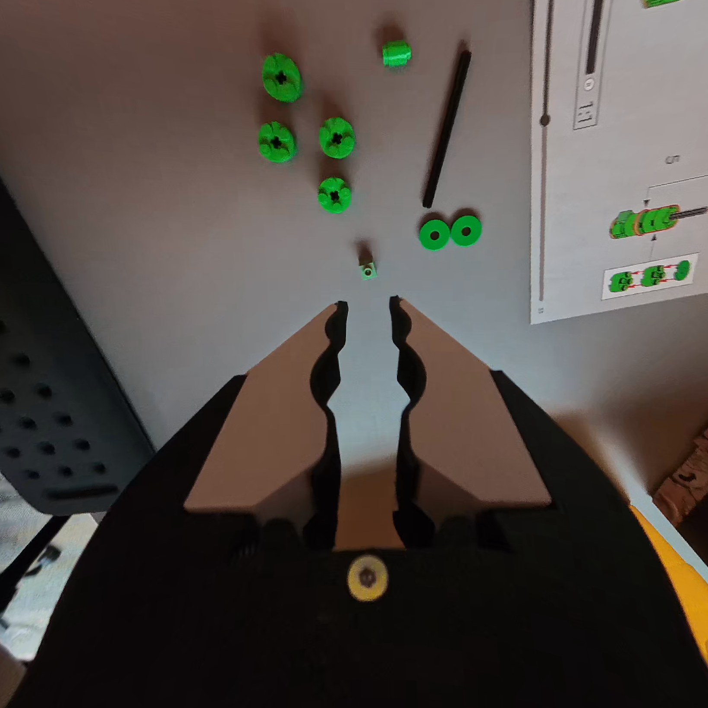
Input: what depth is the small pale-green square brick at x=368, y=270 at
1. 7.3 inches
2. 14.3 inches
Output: 1.
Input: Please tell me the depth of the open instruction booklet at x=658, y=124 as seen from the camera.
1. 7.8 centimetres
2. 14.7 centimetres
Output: 2.
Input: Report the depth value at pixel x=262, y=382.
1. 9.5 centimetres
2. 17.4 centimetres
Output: 1.
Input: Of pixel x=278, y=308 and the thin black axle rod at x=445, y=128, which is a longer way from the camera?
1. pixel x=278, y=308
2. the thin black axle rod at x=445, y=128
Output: 1.
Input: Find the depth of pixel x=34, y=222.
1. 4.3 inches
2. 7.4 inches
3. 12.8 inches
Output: 2.
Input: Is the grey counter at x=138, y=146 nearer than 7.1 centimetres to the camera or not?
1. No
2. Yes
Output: 1.
